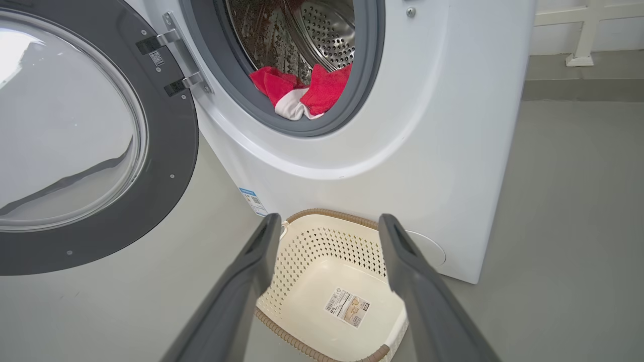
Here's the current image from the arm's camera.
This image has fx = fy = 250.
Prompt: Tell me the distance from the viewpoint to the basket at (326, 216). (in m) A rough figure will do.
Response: 0.52

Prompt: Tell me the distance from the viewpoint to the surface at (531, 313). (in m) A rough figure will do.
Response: 0.40

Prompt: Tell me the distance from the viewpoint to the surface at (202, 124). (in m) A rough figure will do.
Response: 0.56

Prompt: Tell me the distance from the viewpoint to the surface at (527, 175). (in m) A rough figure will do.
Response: 0.61

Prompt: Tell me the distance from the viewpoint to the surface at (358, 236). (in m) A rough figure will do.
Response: 0.49

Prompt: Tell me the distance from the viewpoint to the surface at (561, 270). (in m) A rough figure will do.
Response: 0.43

